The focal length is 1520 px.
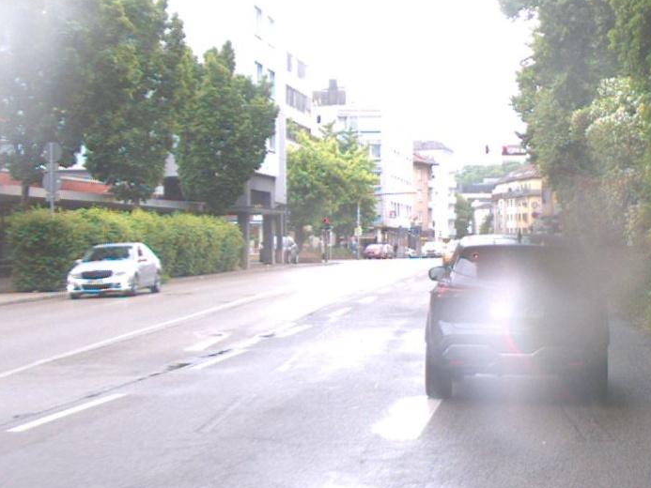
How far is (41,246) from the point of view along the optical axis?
148 ft

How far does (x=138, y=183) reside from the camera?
6000cm

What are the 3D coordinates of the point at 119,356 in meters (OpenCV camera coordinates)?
(-2.61, 1.37, 19.78)

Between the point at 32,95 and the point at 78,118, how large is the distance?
7.51ft

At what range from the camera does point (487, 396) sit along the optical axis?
14.2 m

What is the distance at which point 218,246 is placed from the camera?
66.7 metres

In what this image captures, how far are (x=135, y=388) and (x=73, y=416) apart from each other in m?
2.63

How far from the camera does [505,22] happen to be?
40.8 meters

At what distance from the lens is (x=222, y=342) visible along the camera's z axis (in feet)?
74.1

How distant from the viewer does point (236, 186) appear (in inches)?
2888

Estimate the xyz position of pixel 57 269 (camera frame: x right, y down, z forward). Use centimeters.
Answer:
(-767, 71, 4502)

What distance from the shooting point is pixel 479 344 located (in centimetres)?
1396

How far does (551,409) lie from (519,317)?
2.83ft

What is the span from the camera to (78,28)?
146 ft

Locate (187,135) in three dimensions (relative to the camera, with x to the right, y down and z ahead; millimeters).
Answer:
(-6412, -4870, 72463)

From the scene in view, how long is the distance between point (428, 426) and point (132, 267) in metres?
29.2
